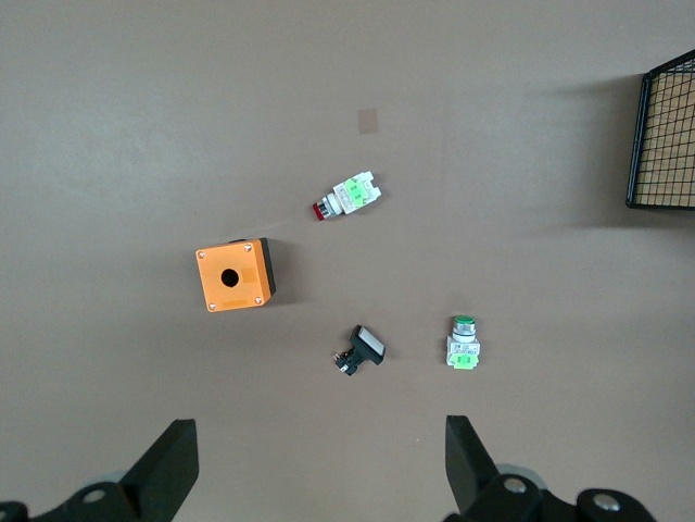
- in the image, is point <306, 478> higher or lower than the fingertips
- Lower
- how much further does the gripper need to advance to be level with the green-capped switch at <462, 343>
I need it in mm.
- 364 mm
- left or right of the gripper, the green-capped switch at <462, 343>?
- Right
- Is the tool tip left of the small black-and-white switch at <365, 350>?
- Yes
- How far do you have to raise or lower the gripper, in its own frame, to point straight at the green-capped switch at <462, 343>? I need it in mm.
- 68 mm down
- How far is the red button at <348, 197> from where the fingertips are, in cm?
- 37.3 cm
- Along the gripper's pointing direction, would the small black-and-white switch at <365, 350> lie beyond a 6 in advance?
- Yes
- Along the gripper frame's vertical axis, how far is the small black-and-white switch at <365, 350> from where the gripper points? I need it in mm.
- 78 mm down
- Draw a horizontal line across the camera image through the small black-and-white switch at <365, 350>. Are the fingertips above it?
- No
